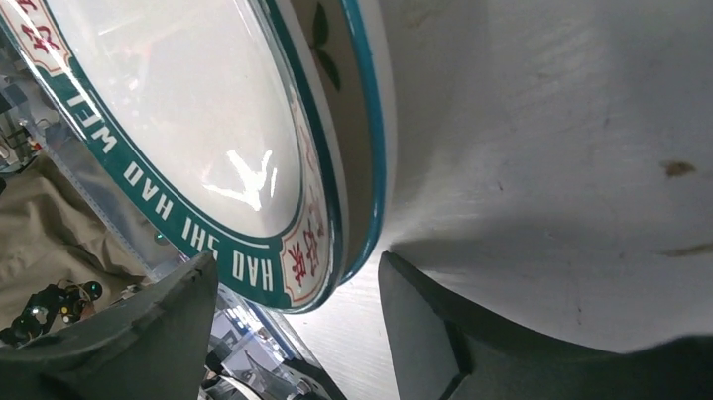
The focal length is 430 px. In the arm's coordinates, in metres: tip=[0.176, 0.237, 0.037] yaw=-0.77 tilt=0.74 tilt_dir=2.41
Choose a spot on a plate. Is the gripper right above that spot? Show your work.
Plate: pixel (160, 51)
Going straight down, the gripper lands at: (293, 255)
Error right in the image ≈ -0.074 m
Error up in the image ≈ 0.044 m
Image right, in the arm's axes = (cos(yaw), sin(yaw)) = (cos(-0.77), sin(-0.77)) = (0.718, -0.696)
Image up, in the arm's axes = (-sin(yaw), cos(yaw)) = (0.696, 0.718)
Move = error right * image right + error up * image up = -0.074 * (0.718, -0.696) + 0.044 * (0.696, 0.718) = (-0.023, 0.083) m
Target = tip + move = (0.176, 0.237) + (-0.023, 0.083) = (0.153, 0.320) m
Length of the move = sqrt((-0.023)^2 + 0.083^2) = 0.086 m
Lined up (within 0.02 m)? 0.086 >= 0.02, so no
